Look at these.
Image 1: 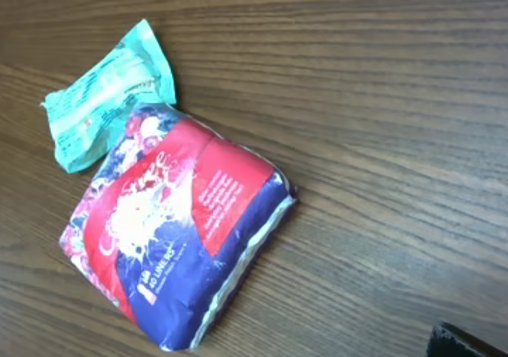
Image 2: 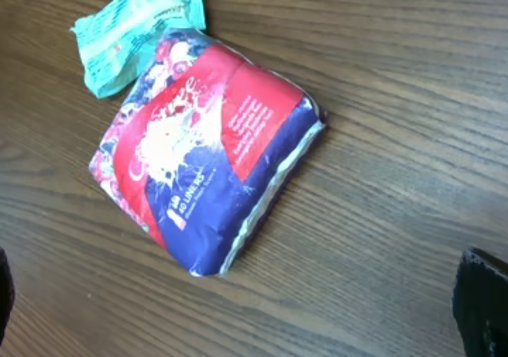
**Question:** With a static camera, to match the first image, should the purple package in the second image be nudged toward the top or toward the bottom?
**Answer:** toward the bottom

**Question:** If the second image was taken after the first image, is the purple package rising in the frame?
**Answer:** yes

